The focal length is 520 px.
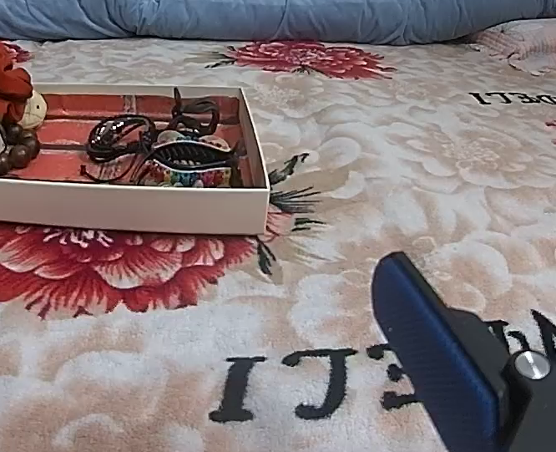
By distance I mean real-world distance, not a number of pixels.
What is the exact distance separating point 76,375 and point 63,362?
1.1cm

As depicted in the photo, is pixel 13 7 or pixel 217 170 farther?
pixel 13 7

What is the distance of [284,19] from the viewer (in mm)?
879

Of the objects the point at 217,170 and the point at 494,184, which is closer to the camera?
the point at 217,170

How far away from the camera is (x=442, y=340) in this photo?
3.56 inches

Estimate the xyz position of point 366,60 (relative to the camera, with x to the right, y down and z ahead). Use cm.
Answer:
(15.1, -25.9, 79.9)

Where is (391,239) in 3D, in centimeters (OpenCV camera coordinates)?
(8.0, 1.2, 35.5)

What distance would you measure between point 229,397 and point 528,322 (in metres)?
0.172

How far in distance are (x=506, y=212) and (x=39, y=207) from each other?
1.133ft

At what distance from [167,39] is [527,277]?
2.547ft

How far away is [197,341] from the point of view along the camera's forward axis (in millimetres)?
259

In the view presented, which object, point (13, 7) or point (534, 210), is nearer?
point (534, 210)

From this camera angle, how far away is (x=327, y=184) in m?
0.420

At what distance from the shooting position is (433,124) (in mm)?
549

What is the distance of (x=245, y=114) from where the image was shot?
48.7cm

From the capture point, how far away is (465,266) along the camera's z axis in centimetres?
32.1

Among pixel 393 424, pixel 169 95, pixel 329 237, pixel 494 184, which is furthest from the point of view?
pixel 169 95

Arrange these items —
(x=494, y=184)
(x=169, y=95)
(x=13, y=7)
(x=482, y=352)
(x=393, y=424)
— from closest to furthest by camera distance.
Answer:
1. (x=482, y=352)
2. (x=393, y=424)
3. (x=494, y=184)
4. (x=169, y=95)
5. (x=13, y=7)

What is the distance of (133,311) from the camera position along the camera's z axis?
0.270 m

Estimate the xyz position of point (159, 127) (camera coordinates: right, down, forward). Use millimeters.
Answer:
(-119, -99, 502)

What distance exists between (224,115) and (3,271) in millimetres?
319

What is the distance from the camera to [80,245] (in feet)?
1.054

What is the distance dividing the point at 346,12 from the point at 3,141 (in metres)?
0.707
